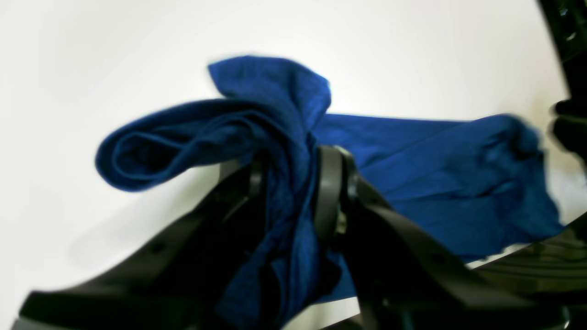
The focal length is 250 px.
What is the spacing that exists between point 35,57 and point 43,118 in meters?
0.046

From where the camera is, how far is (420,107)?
31.5cm

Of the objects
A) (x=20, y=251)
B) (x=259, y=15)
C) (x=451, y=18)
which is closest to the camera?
(x=20, y=251)

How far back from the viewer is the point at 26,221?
158 millimetres

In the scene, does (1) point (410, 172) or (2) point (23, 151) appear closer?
(2) point (23, 151)

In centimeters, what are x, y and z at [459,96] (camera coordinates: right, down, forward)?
(23.0, -10.2, 35.4)

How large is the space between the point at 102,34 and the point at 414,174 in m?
0.308

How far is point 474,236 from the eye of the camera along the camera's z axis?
0.300 meters

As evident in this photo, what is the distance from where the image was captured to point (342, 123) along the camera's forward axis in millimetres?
253

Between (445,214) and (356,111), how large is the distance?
0.156 meters

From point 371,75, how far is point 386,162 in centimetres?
11.0

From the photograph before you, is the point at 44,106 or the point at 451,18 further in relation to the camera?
the point at 451,18

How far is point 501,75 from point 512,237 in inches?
10.28

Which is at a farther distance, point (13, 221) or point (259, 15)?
point (259, 15)

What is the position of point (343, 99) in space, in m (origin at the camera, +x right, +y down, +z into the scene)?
(0.049, -0.074, 0.270)

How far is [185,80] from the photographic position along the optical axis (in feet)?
0.690

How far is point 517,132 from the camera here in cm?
35.4

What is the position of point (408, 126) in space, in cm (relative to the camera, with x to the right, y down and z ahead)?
(12.4, -4.7, 28.1)

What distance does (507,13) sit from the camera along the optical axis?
456mm

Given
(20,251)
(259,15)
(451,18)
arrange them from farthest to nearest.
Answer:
1. (451,18)
2. (259,15)
3. (20,251)

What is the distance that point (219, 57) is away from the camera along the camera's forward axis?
22.4cm

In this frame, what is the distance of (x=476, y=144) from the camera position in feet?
1.037

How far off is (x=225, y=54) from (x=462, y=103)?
12.81 inches
